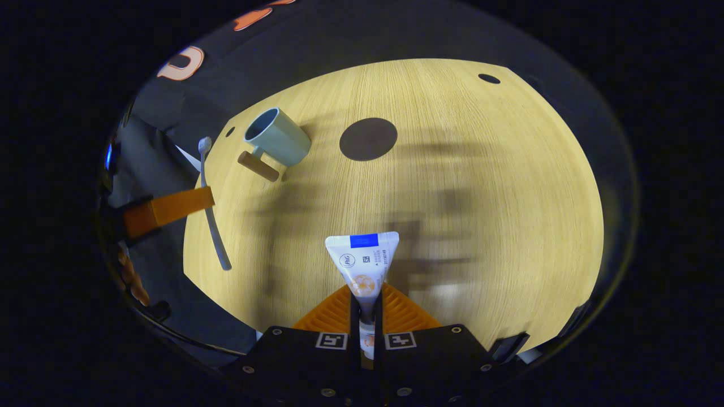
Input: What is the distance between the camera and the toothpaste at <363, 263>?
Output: The toothpaste at <363, 263> sits about 119 millimetres away.
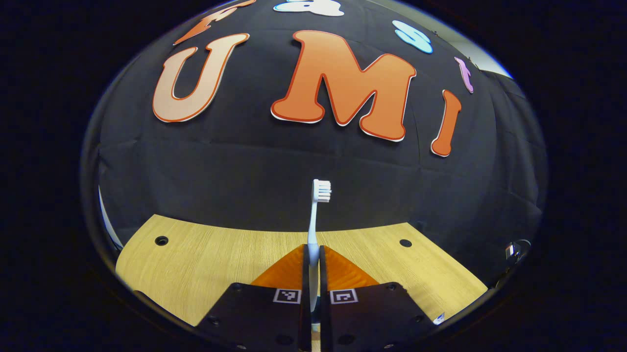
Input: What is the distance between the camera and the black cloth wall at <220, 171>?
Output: The black cloth wall at <220, 171> sits about 362 millimetres away.
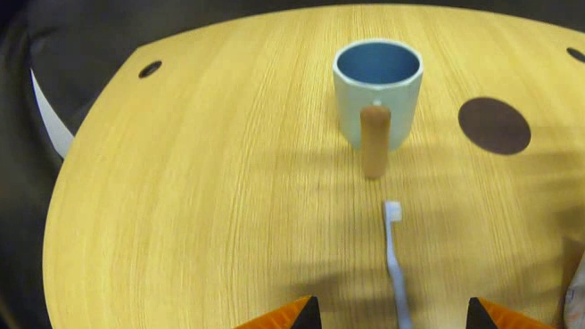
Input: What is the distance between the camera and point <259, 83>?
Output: Point <259, 83> sits about 356 millimetres away.
